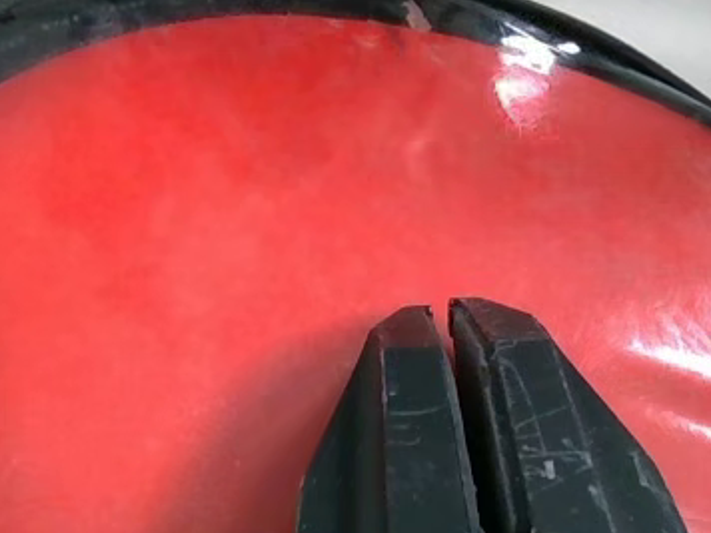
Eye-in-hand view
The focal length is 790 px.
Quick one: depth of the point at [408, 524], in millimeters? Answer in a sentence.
In this image, the depth of the point at [408, 524] is roughly 61 millimeters.

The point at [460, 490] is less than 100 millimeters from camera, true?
yes

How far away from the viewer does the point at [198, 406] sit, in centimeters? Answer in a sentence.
The point at [198, 406] appears at a camera distance of 10.3 centimeters.

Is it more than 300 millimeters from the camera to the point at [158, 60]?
no

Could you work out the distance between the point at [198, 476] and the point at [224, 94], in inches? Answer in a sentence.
Going straight from the point at [198, 476] to the point at [224, 94] covers 2.6 inches.

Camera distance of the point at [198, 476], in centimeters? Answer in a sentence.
In camera coordinates, the point at [198, 476] has a depth of 9.7 centimeters.

